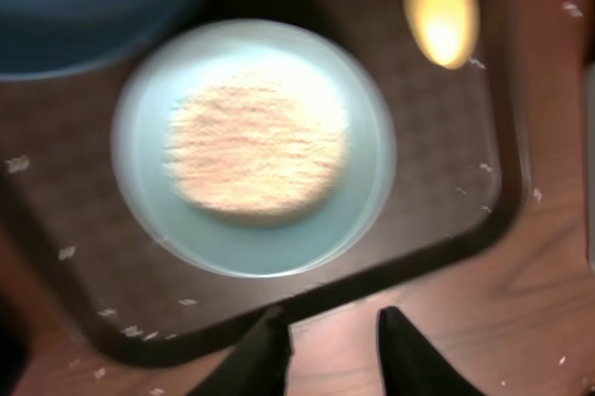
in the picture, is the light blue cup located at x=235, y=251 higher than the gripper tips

yes

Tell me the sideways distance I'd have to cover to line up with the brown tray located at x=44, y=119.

left 15.1 centimetres

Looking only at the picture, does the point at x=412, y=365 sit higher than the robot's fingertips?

no

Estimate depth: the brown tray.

18.7 centimetres

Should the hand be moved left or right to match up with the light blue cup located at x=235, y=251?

left

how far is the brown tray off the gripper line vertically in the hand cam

up 2.7 centimetres

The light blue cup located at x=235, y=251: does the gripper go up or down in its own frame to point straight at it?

down

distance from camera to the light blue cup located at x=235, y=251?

18.8 centimetres

